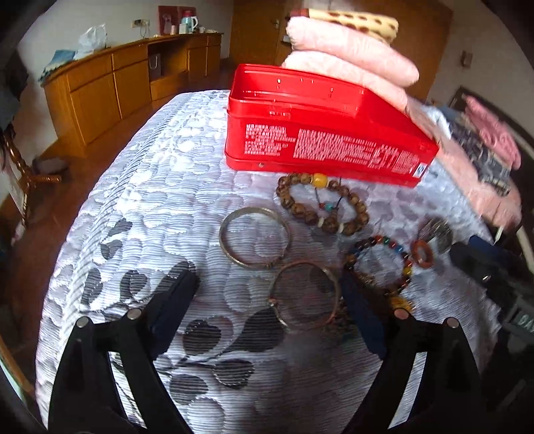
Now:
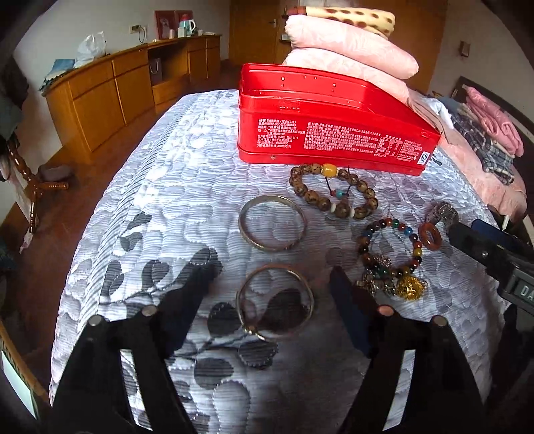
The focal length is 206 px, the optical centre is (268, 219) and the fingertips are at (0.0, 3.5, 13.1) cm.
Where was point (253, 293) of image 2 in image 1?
[230, 311]
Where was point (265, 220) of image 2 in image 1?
[247, 234]
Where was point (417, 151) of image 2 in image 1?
[413, 163]
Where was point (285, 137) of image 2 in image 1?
[274, 144]
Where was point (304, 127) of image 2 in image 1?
[294, 134]
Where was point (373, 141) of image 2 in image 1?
[368, 152]
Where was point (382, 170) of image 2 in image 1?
[376, 181]
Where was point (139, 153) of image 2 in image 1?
[126, 154]
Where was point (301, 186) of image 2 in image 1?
[288, 198]
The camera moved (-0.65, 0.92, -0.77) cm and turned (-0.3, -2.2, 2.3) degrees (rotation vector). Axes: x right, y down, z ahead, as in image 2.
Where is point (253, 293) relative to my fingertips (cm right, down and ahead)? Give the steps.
Same point in image 1: (230, 311)
Lens distortion: too large to triangulate
Depth by eye ≈ 11.7 cm
Right of the camera ≈ -0.9 cm
Down from the camera ≈ 4.4 cm
Offset = (right, down, depth) - fingertips = (-0.9, 4.4, 11.7) - (0.0, 3.5, 13.1) = (-0.9, 0.9, -1.4) cm
Between the fingers? yes
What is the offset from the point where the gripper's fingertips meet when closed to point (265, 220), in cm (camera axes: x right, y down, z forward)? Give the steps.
Same point in image 1: (247, 234)
Lens distortion: small
With the camera's turn undone = (247, 234) rotated by (0.3, 2.2, -2.3) degrees = (256, 234)
Shift in y = 234 - 220 = 14 px
Pixels from centre = 234 - 219 = 15 px
Depth = (focal length · move down - pixels from centre · move ahead) / shift = (206 · 0.92 - 15 · (-0.77)) / 14 = (189.52 - (-11.55)) / 14 = 201.07 / 14 = 14.4 cm
Right of the camera = (x - centre x) · depth / focal length = (265 - 268) · 14.4 / 206 = -0.2 cm
Down from the camera = (y - centre y) · depth / focal length = (220 - 219) · 14.4 / 206 = 0.1 cm
Offset = (right, down, depth) - fingertips = (-0.2, 0.1, 14.4) - (0.0, 3.5, 13.1) = (-0.2, -3.4, 1.3) cm
Between the fingers? no
